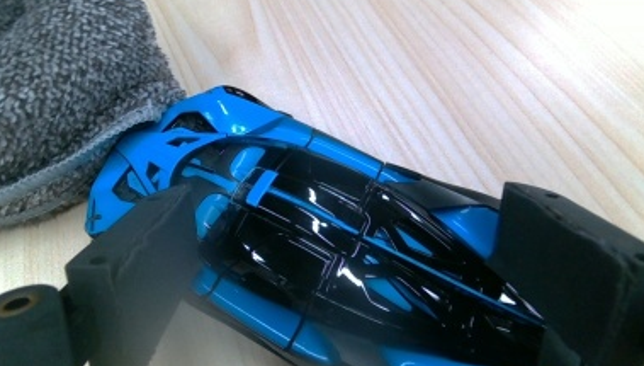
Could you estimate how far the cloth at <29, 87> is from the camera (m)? 0.105 m or so.
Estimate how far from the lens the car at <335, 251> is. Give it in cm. Around 8.8 cm.
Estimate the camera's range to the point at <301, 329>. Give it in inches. That's 3.4 in.
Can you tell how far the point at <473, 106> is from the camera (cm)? I'd estimate 15.6 cm.
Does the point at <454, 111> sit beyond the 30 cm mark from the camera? nope
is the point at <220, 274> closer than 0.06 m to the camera nope
